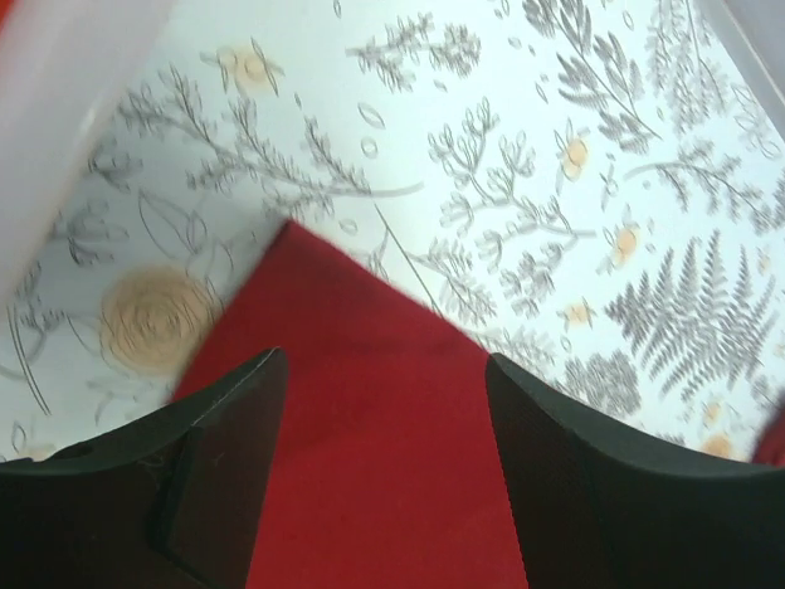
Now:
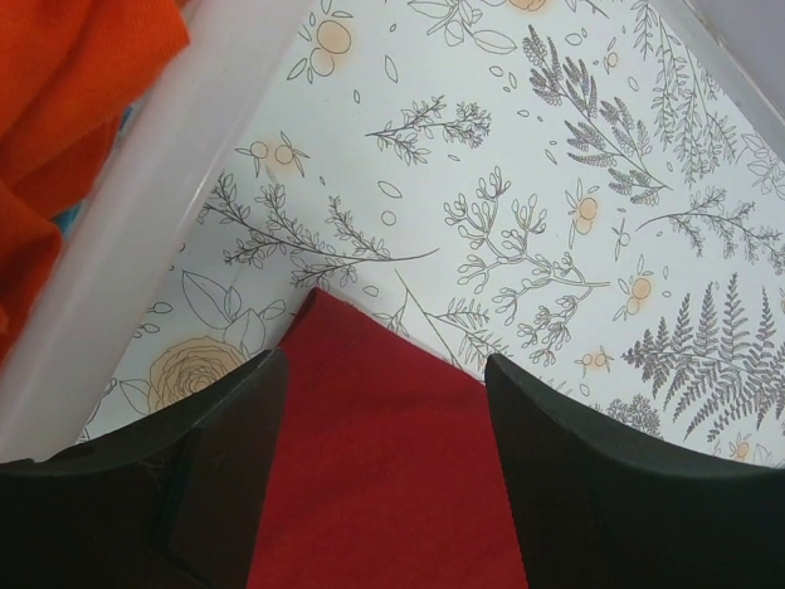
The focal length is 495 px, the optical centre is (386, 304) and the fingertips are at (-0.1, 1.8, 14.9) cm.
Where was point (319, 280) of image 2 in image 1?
[293, 210]
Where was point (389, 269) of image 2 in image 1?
[368, 204]
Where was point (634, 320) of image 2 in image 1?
[617, 273]
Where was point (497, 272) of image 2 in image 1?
[482, 214]
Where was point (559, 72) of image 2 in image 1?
[553, 0]
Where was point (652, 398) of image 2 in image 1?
[631, 355]
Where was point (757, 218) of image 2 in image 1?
[742, 174]
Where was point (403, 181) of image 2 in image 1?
[385, 108]
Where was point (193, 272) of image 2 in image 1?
[151, 195]
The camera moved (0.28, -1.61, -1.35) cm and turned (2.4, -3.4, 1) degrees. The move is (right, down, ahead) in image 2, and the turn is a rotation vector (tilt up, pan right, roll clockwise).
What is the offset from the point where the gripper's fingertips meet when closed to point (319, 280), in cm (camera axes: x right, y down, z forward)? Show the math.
Same point in image 1: (293, 210)
Lens distortion: small
Without the rotation = (293, 210) rotated by (-2.4, 3.4, -1) degrees = (322, 233)
Shift in y = 233 − 280 = -47 px
Pixels from centre = 233 − 304 = -71 px
Depth = (focal length × move down − pixels from centre × move ahead) / shift = (495 × (-1.61) − (-71) × (-1.35)) / (-47) = (-796.95 − 95.85) / (-47) = -892.8 / (-47) = 19.0 cm
Right of the camera = (x − centre x) × depth / focal length = (319 − 386) × 19.0 / 495 = -2.6 cm
Down from the camera = (y − centre y) × depth / focal length = (280 − 304) × 19.0 / 495 = -0.9 cm
From the fingertips = (right, down, depth) − fingertips = (-2.6, -0.9, 19.0) − (-0.1, 1.8, 14.9) = (-2.5, -2.7, 4.1) cm
Between the fingers? no
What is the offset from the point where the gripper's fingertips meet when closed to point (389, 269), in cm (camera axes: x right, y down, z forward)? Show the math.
Same point in image 1: (368, 204)
Lens distortion: small
Without the rotation = (368, 204) rotated by (-2.4, 3.4, -1) degrees = (396, 226)
Shift in y = 226 − 269 = -43 px
Pixels from centre = 226 − 304 = -78 px
Depth = (focal length × move down − pixels from centre × move ahead) / shift = (495 × (-1.61) − (-78) × (-1.35)) / (-43) = (-796.95 − 105.3) / (-43) = -902.25 / (-43) = 21.0 cm
Right of the camera = (x − centre x) × depth / focal length = (389 − 386) × 21.0 / 495 = 0.1 cm
Down from the camera = (y − centre y) × depth / focal length = (269 − 304) × 21.0 / 495 = -1.5 cm
From the fingertips = (right, down, depth) − fingertips = (0.1, -1.5, 21.0) − (-0.1, 1.8, 14.9) = (0.2, -3.3, 6.1) cm
Between the fingers? no
